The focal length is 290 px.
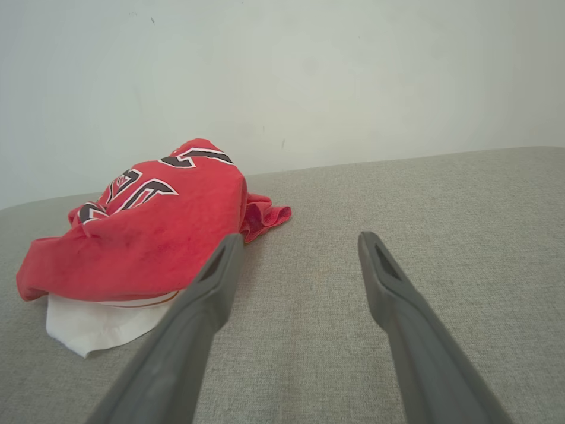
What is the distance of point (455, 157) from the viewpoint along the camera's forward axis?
392 mm

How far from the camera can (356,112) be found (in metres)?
0.553

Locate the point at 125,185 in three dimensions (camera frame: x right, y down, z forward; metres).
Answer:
(-0.118, -0.020, 0.232)

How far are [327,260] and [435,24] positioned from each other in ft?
1.543

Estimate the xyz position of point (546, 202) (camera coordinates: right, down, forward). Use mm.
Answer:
(258, -11, 254)

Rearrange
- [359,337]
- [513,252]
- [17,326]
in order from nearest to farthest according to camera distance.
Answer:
[359,337]
[513,252]
[17,326]

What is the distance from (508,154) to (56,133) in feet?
2.880

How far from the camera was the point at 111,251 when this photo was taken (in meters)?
0.197

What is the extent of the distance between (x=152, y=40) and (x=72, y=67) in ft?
0.611

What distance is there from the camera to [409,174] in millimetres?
358

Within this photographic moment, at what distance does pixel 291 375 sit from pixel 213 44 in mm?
565

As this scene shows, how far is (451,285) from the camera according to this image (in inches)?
7.56

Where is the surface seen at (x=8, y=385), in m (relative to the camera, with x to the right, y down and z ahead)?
(-0.198, 0.125, 0.206)

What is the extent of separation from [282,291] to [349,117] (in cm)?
43.6

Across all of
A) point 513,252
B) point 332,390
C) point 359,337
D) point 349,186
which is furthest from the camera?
point 349,186

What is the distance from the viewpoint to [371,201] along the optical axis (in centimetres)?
30.9

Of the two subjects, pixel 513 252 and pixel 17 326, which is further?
pixel 17 326

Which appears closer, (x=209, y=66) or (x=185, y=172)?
(x=185, y=172)

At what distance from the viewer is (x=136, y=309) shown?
0.775 feet

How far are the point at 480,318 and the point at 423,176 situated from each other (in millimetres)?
214

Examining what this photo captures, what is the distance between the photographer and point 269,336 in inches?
7.53

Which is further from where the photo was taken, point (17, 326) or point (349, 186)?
point (349, 186)

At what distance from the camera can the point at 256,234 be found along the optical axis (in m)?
0.285
